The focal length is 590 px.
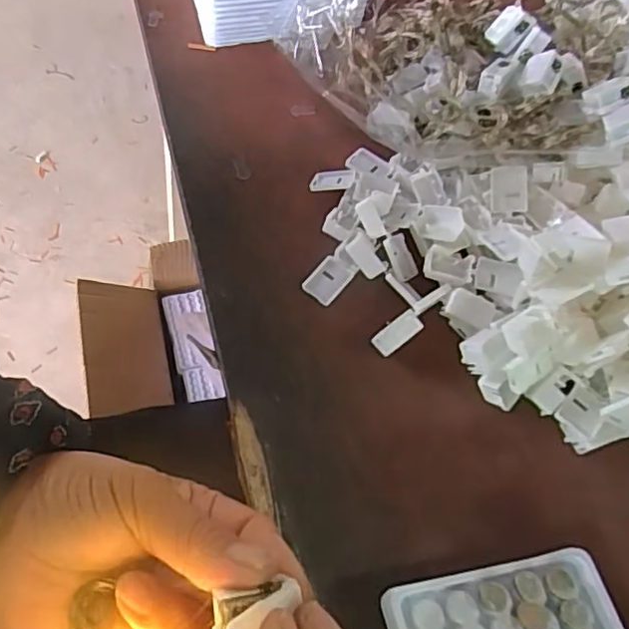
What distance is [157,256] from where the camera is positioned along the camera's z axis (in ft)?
2.769

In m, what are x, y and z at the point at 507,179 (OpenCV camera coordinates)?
(0.113, -0.085, 0.380)

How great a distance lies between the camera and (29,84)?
1.267 metres

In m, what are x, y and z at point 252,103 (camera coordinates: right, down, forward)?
(-0.047, -0.160, 0.427)

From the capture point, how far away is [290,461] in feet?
1.081

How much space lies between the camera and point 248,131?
1.361 feet

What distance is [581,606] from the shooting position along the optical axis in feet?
1.007

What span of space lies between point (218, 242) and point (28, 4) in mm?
1548

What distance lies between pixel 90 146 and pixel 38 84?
0.785 ft

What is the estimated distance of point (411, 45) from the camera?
41.8 cm

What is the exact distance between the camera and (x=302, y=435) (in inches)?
13.24

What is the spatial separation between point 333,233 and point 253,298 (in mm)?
68

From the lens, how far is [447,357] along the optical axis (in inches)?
14.50

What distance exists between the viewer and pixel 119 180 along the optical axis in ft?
3.972

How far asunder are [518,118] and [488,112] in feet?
0.061

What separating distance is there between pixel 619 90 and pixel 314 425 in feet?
0.857

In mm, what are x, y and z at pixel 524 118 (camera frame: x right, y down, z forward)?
(127, -125, 386)

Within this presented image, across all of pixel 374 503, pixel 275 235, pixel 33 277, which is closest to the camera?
pixel 374 503

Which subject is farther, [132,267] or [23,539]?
[132,267]

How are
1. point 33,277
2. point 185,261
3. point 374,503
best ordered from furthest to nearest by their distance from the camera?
point 33,277 → point 185,261 → point 374,503

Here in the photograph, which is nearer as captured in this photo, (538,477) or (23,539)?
(23,539)

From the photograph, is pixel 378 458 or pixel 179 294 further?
pixel 179 294

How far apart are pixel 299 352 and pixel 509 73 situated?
22.3 centimetres
